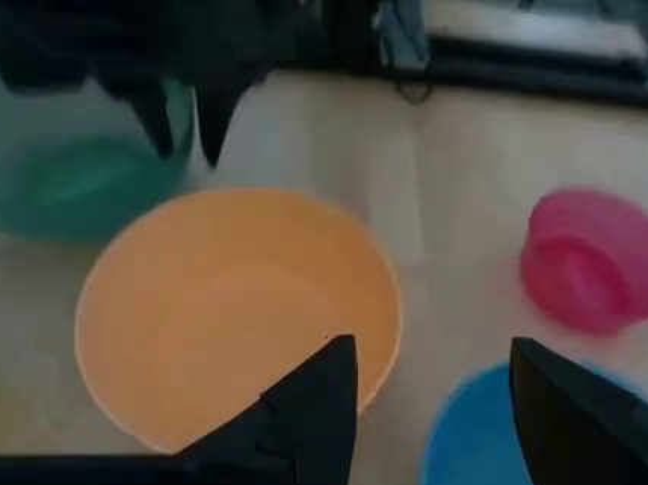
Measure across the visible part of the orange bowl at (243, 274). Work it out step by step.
Physical span ≈ 17.1 cm
Edges: (75, 346), (392, 276)
Span in the image = √((392 − 75)² + (346 − 276)²) = 325 px
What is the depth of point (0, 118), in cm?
36.0
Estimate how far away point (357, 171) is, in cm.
43.0
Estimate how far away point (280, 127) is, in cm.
44.5
